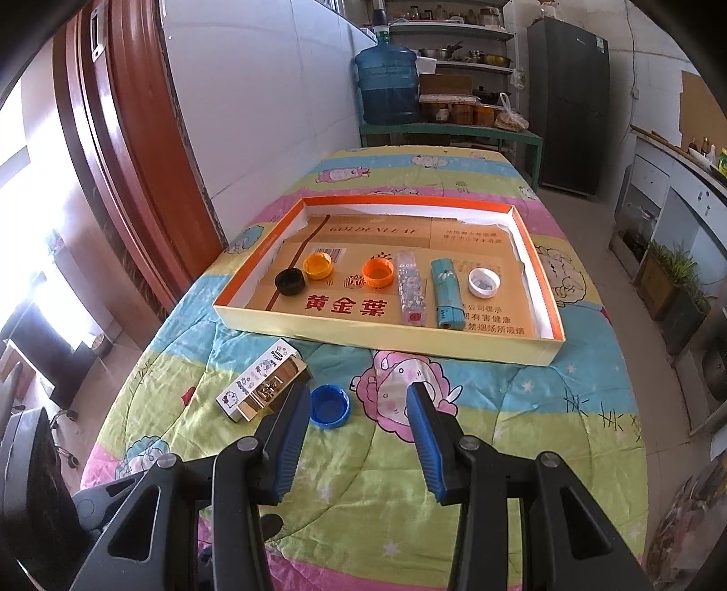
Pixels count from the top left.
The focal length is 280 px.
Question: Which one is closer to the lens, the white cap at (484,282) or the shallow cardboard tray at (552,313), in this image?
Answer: The shallow cardboard tray.

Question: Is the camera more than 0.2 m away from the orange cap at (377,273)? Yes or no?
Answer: Yes.

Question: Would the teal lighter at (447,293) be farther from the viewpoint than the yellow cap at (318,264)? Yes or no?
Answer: No.

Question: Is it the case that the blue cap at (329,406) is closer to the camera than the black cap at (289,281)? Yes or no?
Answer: Yes.

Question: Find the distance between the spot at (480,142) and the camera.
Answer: 156.8 cm.

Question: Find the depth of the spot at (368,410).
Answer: 18.7 cm.

